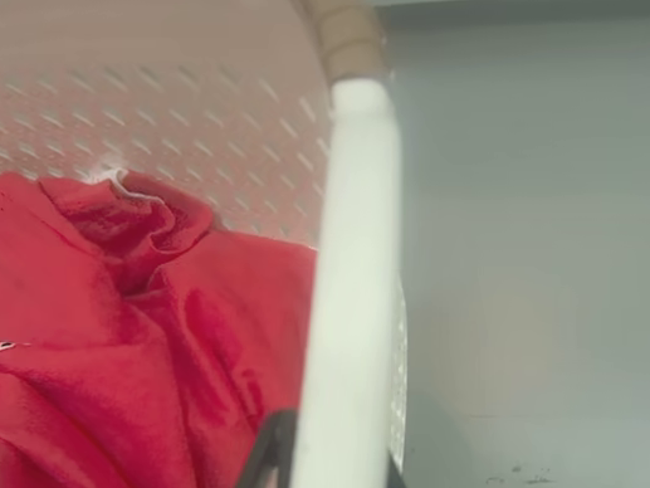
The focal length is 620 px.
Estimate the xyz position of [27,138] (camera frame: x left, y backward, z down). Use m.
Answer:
(0.102, -0.218, -0.035)

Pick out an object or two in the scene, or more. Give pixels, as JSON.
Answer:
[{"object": "red garment", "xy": [73, 369]}]

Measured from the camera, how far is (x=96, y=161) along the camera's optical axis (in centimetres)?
22.5

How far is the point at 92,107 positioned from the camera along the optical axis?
208 millimetres

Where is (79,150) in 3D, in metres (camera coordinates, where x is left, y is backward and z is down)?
(0.085, -0.222, -0.032)

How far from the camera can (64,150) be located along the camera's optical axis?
0.222 metres

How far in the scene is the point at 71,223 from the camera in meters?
0.220

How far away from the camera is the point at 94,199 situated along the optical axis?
0.738 ft

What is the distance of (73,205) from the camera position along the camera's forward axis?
0.222 meters

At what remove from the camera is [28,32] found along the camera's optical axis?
7.46 inches

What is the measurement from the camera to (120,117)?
8.25 inches
